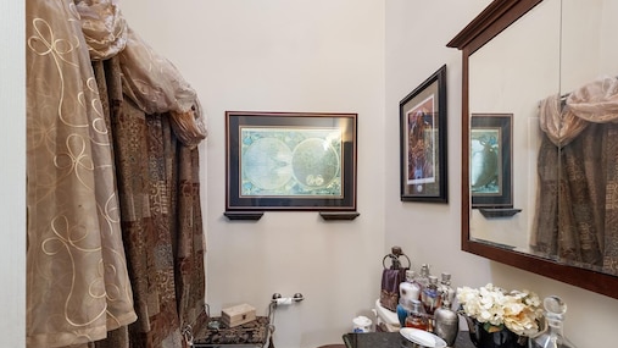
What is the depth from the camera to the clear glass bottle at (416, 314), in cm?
91.8
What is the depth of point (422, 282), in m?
1.116
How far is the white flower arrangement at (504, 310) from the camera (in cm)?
68.7
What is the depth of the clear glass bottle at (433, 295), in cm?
95.5
